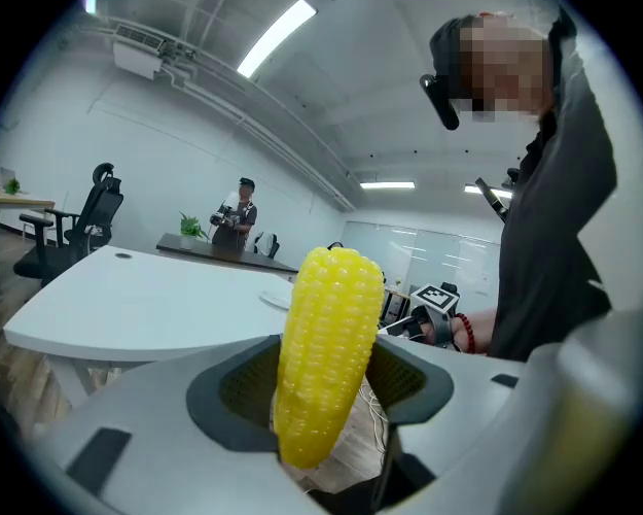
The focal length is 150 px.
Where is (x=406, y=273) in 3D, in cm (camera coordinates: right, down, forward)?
(207.2, 38.8, 349.0)

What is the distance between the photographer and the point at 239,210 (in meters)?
1.78

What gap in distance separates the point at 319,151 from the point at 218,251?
11.787 ft

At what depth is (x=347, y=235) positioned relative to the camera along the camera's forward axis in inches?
190.86

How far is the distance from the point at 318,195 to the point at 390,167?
6.709 feet

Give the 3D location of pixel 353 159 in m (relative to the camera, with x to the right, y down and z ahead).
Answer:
(0.869, -2.678, 3.773)

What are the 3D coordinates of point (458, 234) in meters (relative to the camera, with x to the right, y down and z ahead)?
(3.124, -0.529, 2.860)

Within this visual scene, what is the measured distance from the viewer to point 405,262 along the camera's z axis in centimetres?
356.8

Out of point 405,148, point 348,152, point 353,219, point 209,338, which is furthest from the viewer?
point 353,219

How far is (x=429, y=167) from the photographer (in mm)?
2624

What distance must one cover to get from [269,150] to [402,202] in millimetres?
3600

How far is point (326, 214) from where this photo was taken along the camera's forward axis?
4.65 metres

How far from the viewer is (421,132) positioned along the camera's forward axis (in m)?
2.19

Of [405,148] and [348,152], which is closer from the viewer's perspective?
[405,148]

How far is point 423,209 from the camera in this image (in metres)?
3.48

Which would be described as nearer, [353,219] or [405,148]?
[405,148]

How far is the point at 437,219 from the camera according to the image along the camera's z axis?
3.22m

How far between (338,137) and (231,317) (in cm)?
412.9

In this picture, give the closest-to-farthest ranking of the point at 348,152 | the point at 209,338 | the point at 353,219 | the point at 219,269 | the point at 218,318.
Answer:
the point at 209,338 → the point at 218,318 → the point at 219,269 → the point at 348,152 → the point at 353,219

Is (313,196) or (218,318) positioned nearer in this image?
(218,318)

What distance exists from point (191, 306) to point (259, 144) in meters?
3.59

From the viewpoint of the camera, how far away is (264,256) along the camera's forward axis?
6.183 ft

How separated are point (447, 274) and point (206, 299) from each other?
4019 mm
